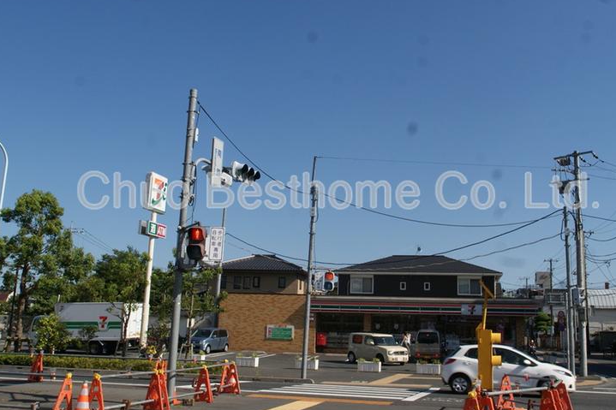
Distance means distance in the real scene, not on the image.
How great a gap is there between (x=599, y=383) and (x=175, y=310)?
18418mm

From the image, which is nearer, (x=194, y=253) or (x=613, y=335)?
(x=194, y=253)

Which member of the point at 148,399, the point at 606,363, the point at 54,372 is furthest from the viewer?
the point at 606,363

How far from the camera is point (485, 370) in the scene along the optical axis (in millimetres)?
9759

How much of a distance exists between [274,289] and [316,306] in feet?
17.4

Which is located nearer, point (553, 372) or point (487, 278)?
point (553, 372)

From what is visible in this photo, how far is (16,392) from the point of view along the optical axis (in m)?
16.0

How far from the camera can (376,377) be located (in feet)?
81.4

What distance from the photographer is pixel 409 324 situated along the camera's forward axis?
44468mm

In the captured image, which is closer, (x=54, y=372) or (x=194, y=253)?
(x=194, y=253)

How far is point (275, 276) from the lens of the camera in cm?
4895

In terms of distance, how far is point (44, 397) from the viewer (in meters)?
15.0

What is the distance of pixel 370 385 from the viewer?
2134 centimetres

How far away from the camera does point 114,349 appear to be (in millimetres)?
36652

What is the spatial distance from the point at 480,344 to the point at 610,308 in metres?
65.6

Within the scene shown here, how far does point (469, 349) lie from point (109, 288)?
1678cm

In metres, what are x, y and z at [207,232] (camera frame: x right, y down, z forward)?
(-2.32, 0.64, 14.38)

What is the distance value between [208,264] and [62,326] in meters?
12.8

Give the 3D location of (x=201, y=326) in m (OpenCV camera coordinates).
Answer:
(-8.02, 9.23, 47.17)

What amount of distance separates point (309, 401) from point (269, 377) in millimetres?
7998

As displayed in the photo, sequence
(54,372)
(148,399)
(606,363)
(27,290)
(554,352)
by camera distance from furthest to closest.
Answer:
(554,352) > (606,363) > (27,290) > (54,372) > (148,399)

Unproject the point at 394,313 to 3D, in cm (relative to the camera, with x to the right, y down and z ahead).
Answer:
(615, 772, 4329)

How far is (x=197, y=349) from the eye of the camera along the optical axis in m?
37.6
